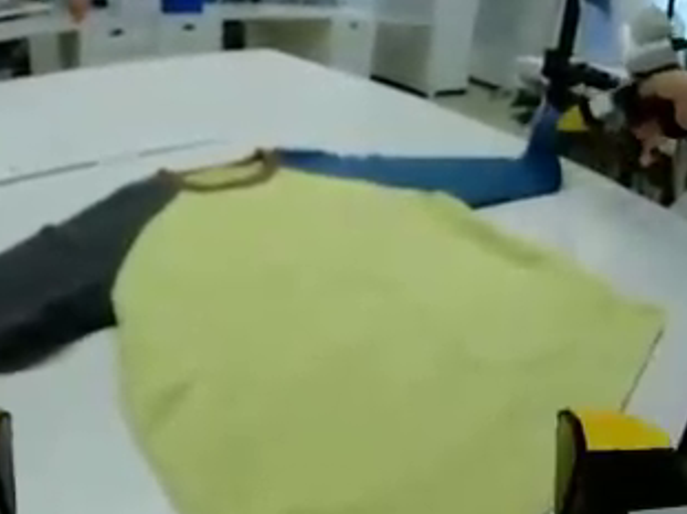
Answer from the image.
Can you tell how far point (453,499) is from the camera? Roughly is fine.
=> 0.21 m.
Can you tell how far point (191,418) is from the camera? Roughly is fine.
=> 0.23 m.
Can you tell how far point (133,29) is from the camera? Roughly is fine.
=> 2.01 m.
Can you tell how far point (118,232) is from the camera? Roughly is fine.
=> 0.36 m.
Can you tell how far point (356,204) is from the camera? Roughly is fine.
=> 0.46 m.
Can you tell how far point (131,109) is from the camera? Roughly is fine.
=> 0.64 m.
